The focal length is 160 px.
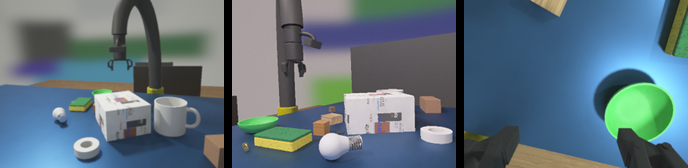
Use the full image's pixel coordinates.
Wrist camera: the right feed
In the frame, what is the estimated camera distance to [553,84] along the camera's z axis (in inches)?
9.85

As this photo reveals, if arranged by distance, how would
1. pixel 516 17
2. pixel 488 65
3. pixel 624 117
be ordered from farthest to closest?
pixel 624 117 → pixel 488 65 → pixel 516 17

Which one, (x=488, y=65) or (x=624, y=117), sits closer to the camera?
(x=488, y=65)

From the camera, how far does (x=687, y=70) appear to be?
0.243 m

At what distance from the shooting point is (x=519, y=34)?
0.224 meters

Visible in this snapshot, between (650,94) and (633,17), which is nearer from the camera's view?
(633,17)

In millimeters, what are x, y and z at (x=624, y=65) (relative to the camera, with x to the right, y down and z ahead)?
(74, -28, 240)

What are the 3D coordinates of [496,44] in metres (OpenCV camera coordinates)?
(-0.115, -0.057, 0.228)

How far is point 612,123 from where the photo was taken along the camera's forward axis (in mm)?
258

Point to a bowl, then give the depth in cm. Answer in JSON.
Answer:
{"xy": [640, 110], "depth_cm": 26.2}

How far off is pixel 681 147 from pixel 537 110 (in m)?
0.274

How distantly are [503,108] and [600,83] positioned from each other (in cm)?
16.7

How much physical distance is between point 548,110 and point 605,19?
0.167 m

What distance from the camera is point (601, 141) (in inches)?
11.39

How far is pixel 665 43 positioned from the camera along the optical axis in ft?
0.749

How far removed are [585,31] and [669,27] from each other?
0.118 m

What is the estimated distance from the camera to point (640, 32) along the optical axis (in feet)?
0.732

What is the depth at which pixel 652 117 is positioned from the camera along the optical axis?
263 mm
